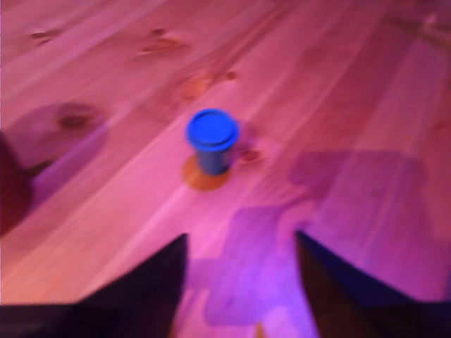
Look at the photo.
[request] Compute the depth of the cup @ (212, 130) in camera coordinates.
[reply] 21.1 cm
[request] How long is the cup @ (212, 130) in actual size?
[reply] 4.7 cm
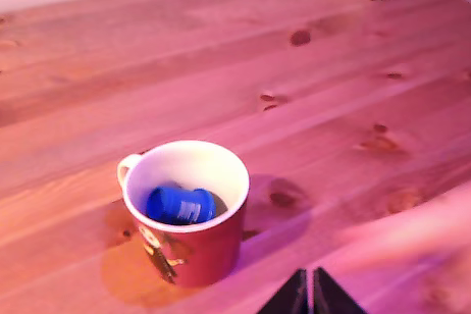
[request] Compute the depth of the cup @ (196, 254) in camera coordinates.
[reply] 30.5 cm
